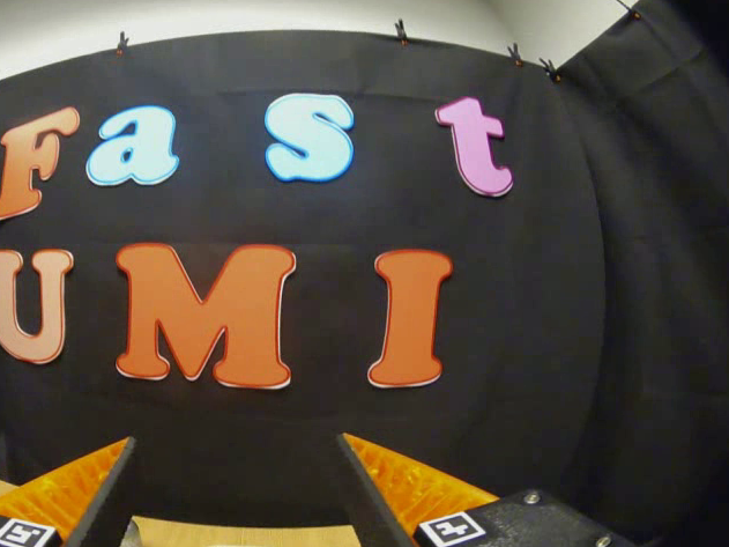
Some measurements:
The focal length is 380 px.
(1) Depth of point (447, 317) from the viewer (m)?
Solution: Point (447, 317) sits about 0.777 m away.
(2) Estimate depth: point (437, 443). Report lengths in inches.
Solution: I'd estimate 29.8 in.
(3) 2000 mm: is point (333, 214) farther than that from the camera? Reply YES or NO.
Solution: NO
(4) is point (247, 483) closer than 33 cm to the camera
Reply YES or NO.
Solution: NO
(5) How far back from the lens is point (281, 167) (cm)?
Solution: It's 72.5 cm away.
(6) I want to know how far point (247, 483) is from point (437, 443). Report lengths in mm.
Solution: Around 423 mm, point to point.
